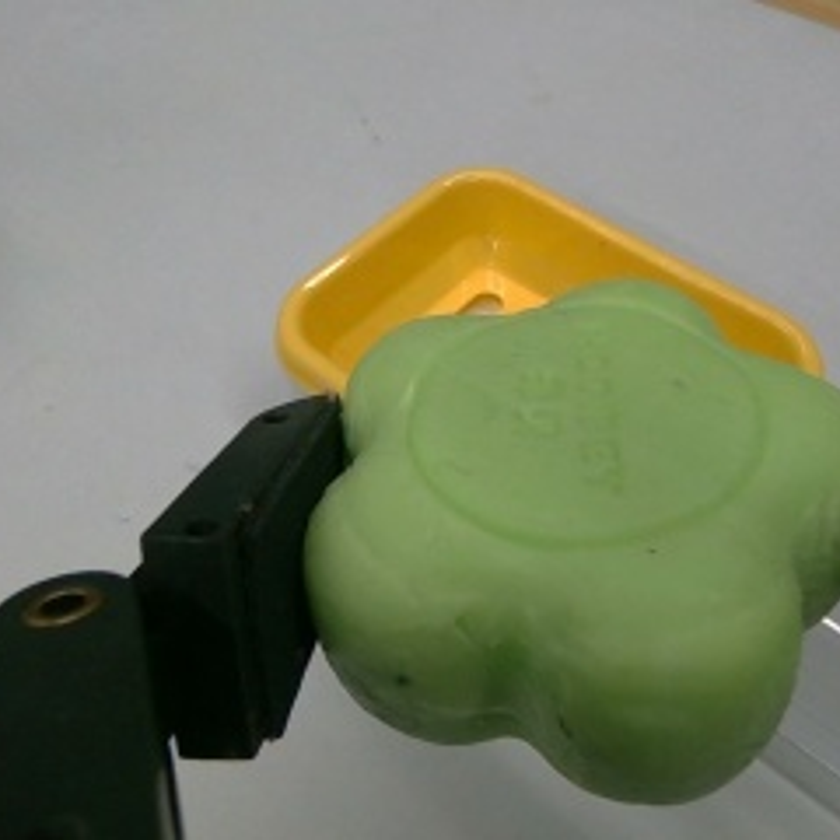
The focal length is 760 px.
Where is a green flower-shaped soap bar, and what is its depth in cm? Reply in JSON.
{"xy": [593, 519], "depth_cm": 7.1}
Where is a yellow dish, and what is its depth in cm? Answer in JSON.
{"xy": [484, 246], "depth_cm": 24.5}
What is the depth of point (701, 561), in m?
0.068
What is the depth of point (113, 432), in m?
0.224
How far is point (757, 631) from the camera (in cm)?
6.5
